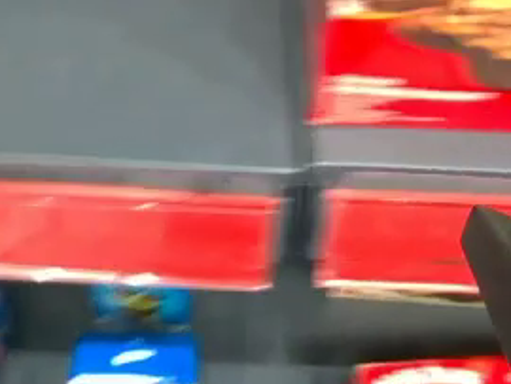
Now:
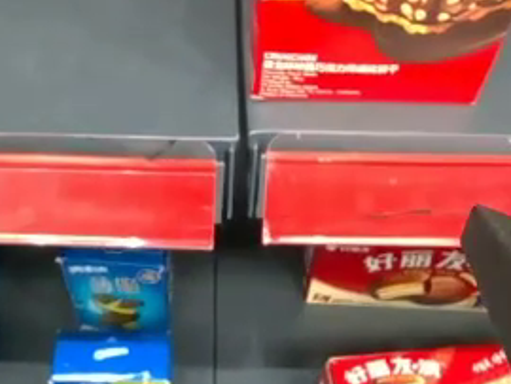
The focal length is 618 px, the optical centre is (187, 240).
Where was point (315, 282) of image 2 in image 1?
hidden
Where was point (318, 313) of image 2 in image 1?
[347, 308]
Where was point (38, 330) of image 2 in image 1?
[59, 319]
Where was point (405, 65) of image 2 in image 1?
[498, 92]
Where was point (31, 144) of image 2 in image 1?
[60, 172]
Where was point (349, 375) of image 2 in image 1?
[378, 383]
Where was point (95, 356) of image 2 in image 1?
[119, 359]
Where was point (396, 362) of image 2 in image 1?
[431, 371]
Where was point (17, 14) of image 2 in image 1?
[43, 10]
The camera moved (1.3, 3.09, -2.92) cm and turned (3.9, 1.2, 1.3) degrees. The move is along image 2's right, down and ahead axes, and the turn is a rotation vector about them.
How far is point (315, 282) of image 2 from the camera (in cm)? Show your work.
Same point in image 1: hidden, so can't triangulate
Estimated depth ≈ 64.6 cm
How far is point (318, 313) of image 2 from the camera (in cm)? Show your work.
Same point in image 1: (347, 308)
Lens distortion: small
Corrected for the turn = (347, 308) rotated by (-3.9, -1.2, -1.3) degrees = (337, 347)
Shift in y = 347 - 313 = 34 px
Pixels from centre = 347 - 240 = 107 px
Depth = (focal length · move down - pixels from centre · move ahead) / shift = (618 · 3.09 - 107 · (-2.92)) / 34 = (1909.62 - (-312.44)) / 34 = 2222.06 / 34 = 65.4 cm
